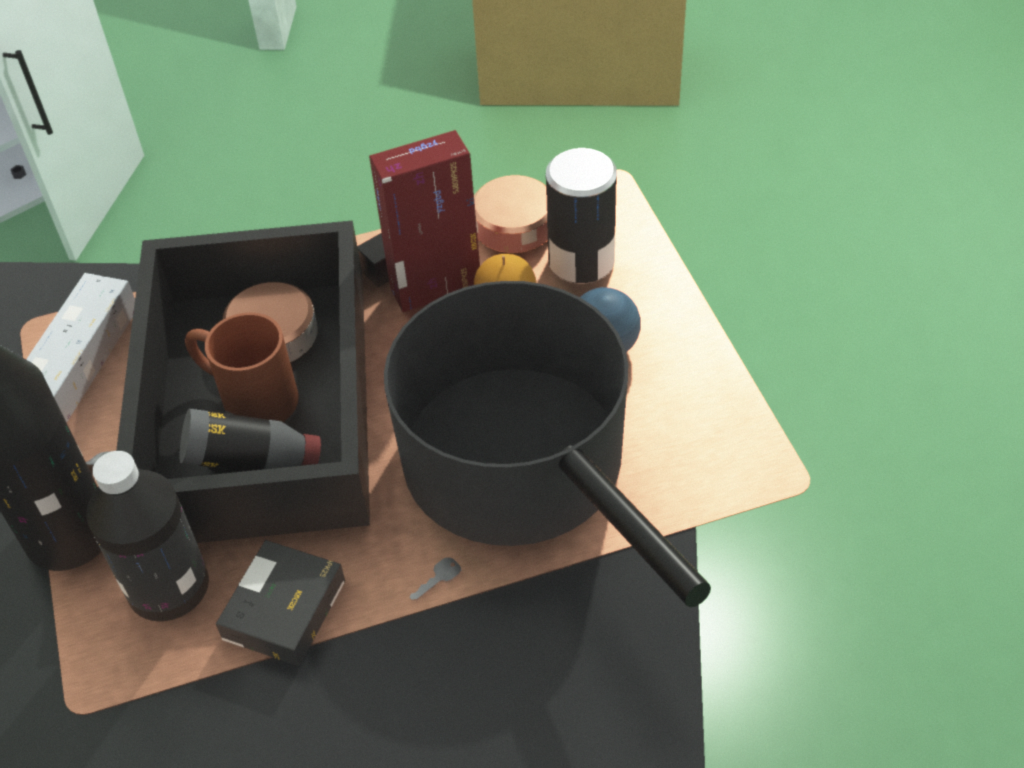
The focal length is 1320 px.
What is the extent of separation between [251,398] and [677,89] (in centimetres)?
173.7

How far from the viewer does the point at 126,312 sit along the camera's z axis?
128.1cm

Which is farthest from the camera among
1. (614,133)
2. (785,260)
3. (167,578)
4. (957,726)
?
(614,133)

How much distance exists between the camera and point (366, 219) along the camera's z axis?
254.2 cm

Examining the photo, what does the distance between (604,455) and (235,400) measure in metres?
0.33

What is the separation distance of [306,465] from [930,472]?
1327 mm

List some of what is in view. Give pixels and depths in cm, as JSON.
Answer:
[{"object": "bottle", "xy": [244, 443], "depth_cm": 108.7}, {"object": "key", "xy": [441, 574], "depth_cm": 108.8}]

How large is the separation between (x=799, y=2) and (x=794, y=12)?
0.132 feet

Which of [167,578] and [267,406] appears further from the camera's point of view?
[267,406]

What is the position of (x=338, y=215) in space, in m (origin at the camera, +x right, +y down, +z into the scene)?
(-0.335, -0.325, 2.552)

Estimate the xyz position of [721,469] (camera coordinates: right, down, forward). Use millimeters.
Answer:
(182, 74, 1148)

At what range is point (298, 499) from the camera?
1.09 meters

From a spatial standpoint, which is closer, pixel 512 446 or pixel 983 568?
pixel 512 446

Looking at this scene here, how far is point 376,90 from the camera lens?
9.175 ft

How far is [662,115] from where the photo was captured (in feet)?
8.87

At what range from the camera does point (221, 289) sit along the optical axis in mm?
1296

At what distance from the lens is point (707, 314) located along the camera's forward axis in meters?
1.26

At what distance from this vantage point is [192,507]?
108.3 centimetres
